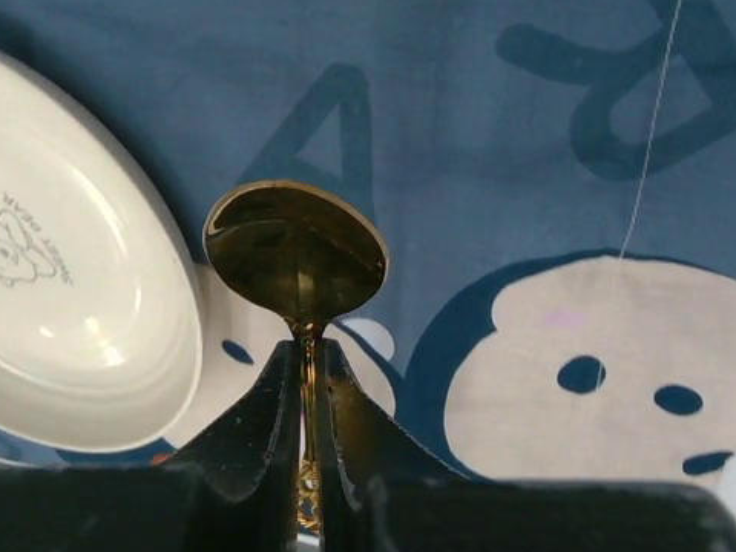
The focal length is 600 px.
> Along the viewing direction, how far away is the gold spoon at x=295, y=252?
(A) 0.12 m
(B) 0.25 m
(A) 0.12 m
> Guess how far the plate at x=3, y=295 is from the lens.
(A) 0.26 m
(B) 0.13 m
(A) 0.26 m
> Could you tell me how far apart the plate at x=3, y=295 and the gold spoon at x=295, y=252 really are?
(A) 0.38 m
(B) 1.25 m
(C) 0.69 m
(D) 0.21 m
(D) 0.21 m
